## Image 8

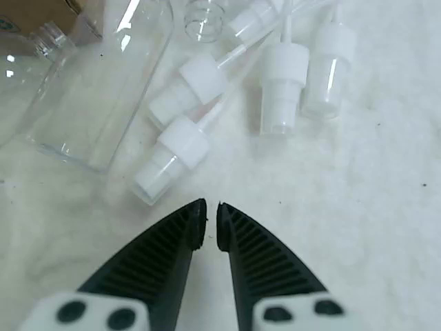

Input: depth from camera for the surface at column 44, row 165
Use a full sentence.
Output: Along the camera's viewing axis, the surface at column 44, row 165 is 17.4 centimetres out.
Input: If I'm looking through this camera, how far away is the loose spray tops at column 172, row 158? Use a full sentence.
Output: The depth at the loose spray tops at column 172, row 158 is 16.0 centimetres.
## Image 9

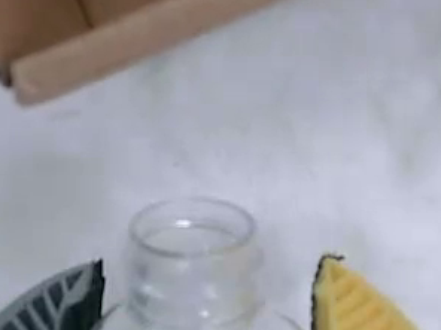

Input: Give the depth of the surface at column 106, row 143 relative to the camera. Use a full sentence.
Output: In this image, the depth of the surface at column 106, row 143 is roughly 13.4 centimetres.
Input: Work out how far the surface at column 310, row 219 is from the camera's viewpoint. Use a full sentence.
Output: From the look of it, the surface at column 310, row 219 is 13.5 centimetres from the camera.
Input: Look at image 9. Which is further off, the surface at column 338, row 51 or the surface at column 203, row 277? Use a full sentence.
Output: Depth comparison of the surface at column 338, row 51 and the surface at column 203, row 277: the farther is the surface at column 338, row 51.
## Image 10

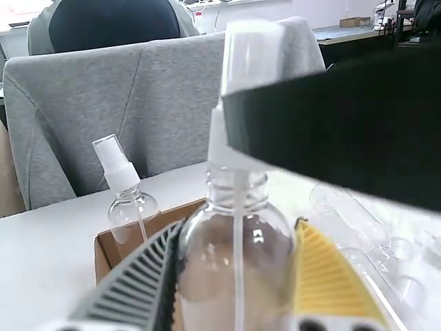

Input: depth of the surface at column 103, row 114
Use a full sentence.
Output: The estimated depth of the surface at column 103, row 114 from the camera is 50.5 centimetres.
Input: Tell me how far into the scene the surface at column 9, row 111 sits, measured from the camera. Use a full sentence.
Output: The surface at column 9, row 111 has a depth from the camera of 45.9 centimetres.
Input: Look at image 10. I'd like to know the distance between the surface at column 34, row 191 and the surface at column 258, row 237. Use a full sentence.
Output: From the surface at column 34, row 191 to the surface at column 258, row 237 it is 51.0 centimetres.
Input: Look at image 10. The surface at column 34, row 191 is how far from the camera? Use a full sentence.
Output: The camera is separated from the surface at column 34, row 191 by 50.2 centimetres.
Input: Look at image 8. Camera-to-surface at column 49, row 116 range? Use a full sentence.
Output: The distance between the lens and the surface at column 49, row 116 is 17.5 centimetres.
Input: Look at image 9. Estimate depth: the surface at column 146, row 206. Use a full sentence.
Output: The surface at column 146, row 206 is at a depth of 13.5 centimetres.
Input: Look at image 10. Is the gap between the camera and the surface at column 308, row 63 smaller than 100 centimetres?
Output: yes
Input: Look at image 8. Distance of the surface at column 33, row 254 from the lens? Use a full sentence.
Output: The range from the camera to the surface at column 33, row 254 is 16.9 centimetres.
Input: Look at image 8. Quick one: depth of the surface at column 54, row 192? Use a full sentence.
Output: Measured from the camera, the surface at column 54, row 192 is 17.3 centimetres away.
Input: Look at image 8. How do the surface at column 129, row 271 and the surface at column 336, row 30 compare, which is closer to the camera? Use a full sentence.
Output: The surface at column 129, row 271 and the surface at column 336, row 30 differ in depth, and the closer of them is the surface at column 129, row 271.
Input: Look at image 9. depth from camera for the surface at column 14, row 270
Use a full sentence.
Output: The image puts the surface at column 14, row 270 at a depth of 13.8 centimetres.
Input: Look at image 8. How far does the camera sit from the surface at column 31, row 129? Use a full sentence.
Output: From the look of it, the surface at column 31, row 129 is 17.4 centimetres from the camera.
